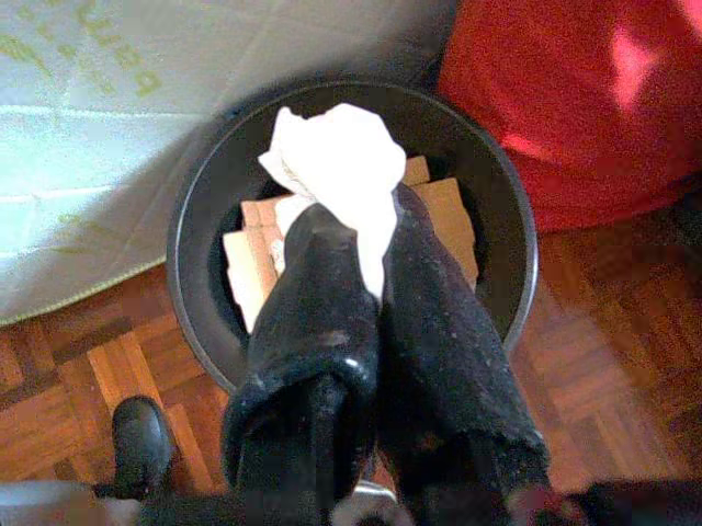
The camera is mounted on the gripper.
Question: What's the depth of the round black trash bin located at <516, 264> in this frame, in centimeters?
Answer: 33.8 centimeters

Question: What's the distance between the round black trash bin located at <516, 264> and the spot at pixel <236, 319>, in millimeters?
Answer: 229 millimeters

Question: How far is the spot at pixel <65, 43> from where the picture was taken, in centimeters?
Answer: 20.3 centimeters

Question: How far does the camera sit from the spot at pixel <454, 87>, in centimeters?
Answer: 31.6 centimeters

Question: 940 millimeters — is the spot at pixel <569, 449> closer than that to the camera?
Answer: yes

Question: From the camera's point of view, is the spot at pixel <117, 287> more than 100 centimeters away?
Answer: no

